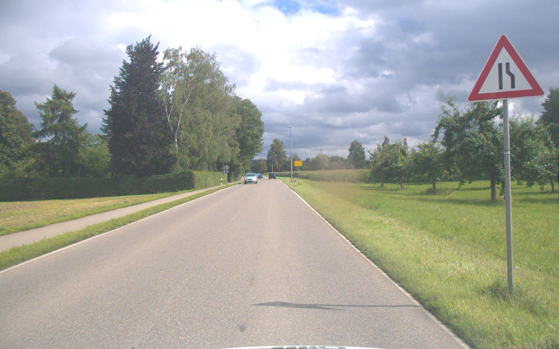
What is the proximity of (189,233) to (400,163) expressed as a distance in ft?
128

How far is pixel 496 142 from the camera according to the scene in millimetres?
29072

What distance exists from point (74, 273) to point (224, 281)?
8.01ft

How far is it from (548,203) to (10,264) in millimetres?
27979

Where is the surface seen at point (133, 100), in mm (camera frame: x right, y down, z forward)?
(-20078, -9044, 62530)

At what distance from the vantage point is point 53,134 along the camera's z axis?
6955 cm

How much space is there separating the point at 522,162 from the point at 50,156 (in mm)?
64306

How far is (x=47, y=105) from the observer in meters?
67.5

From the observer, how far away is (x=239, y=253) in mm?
8981

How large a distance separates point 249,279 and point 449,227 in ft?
26.9

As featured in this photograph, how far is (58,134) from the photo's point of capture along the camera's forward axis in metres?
65.8

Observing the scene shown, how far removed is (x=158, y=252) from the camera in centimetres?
909

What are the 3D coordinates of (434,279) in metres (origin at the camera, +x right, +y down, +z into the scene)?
(2.00, 1.36, 6.24)

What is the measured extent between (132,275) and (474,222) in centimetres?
1104

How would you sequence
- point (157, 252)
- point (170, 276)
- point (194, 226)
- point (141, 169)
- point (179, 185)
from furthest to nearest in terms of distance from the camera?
1. point (141, 169)
2. point (179, 185)
3. point (194, 226)
4. point (157, 252)
5. point (170, 276)

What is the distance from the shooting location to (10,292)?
6.35m

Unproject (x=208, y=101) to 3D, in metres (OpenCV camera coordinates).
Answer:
(-12.27, -10.91, 76.35)

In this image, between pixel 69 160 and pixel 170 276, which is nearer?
pixel 170 276

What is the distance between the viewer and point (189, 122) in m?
66.9

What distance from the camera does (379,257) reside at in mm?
8178

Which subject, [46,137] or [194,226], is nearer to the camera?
[194,226]

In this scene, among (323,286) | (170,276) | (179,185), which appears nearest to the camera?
(323,286)

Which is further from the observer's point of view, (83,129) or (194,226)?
(83,129)
